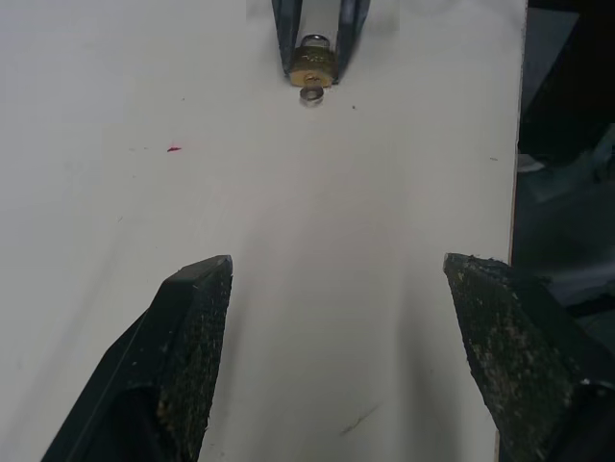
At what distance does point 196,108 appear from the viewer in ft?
0.676

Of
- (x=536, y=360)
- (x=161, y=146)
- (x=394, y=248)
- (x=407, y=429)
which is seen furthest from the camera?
(x=161, y=146)

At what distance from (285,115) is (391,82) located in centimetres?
6.0

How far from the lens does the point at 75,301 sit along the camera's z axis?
15.3cm

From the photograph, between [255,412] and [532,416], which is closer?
[532,416]

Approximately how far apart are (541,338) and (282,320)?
93mm

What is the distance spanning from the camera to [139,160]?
19.0 centimetres

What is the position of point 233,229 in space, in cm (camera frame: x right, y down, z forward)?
(-3.2, -0.2, 16.3)

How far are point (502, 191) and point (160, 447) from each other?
159 mm

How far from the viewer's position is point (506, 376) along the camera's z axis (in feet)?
0.234

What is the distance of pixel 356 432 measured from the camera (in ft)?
0.395

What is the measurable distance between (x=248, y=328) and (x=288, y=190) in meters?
0.065

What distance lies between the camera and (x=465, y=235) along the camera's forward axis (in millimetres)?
153

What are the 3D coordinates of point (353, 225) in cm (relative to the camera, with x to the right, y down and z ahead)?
(1.9, -0.3, 16.0)

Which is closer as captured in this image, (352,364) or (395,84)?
(352,364)

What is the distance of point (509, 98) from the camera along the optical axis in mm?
191

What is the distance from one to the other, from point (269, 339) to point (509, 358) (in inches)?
3.37

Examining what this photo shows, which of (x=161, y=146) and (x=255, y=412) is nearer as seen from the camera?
(x=255, y=412)

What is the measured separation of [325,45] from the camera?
0.214 m

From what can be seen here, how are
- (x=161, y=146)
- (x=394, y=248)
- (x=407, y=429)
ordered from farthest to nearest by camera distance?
(x=161, y=146) → (x=394, y=248) → (x=407, y=429)

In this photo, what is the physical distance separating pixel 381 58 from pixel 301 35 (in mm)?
53

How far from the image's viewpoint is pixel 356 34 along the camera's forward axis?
21.3 centimetres

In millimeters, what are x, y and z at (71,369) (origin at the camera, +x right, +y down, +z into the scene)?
(-88, 50, 139)
